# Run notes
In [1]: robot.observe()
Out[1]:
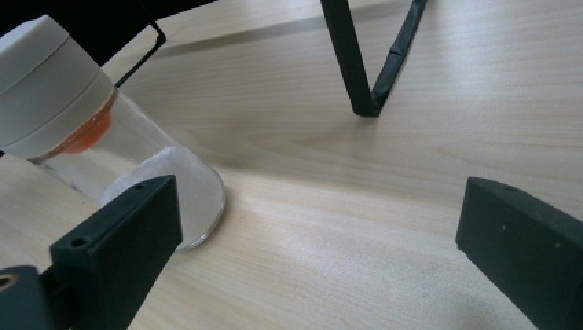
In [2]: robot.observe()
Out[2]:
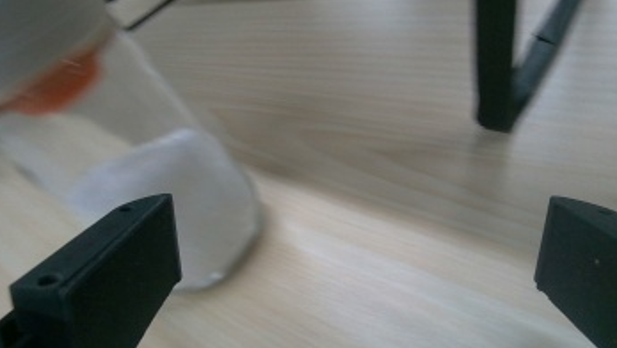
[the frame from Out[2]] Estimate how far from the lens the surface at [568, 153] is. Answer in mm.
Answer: Roughly 153 mm
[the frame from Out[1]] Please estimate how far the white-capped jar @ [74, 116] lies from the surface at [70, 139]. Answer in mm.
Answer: Roughly 11 mm
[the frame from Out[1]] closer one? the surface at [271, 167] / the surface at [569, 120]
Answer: The surface at [569, 120]
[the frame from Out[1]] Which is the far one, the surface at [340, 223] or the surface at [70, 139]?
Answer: The surface at [340, 223]
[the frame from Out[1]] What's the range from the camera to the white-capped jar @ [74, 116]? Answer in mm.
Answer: Roughly 128 mm
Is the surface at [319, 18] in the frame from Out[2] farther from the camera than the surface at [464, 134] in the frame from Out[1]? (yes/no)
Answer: Yes
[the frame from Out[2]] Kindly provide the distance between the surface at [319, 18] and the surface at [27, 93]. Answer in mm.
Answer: Roughly 255 mm
